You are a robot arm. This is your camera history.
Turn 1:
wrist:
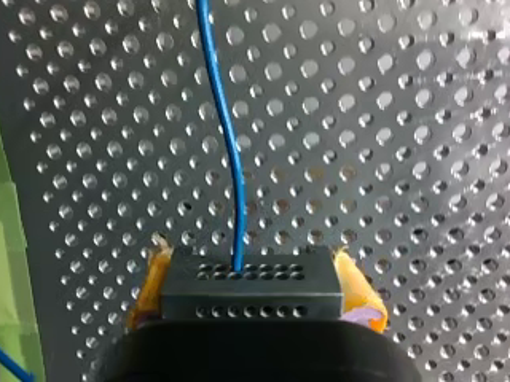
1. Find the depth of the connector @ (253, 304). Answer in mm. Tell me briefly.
104 millimeters.
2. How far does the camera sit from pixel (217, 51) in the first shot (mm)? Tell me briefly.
Looks like 268 millimeters.
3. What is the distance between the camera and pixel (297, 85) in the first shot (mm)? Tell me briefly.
269 millimeters, roughly.
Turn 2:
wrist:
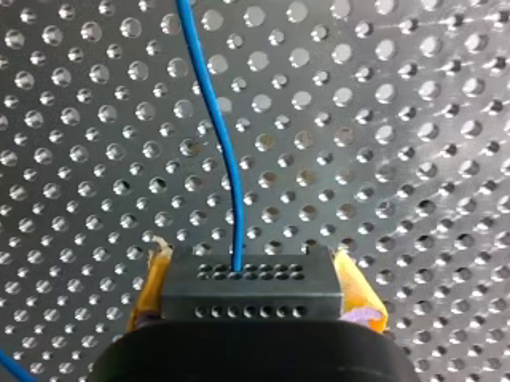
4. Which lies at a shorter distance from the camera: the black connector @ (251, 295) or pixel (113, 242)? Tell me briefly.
It's the black connector @ (251, 295).
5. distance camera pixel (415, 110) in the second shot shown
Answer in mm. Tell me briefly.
Approximately 237 millimeters.
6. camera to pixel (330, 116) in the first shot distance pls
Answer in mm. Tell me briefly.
Roughly 274 millimeters.
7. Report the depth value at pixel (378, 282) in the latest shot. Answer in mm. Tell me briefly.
About 269 millimeters.
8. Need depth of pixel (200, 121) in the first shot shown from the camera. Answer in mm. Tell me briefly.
Approximately 281 millimeters.
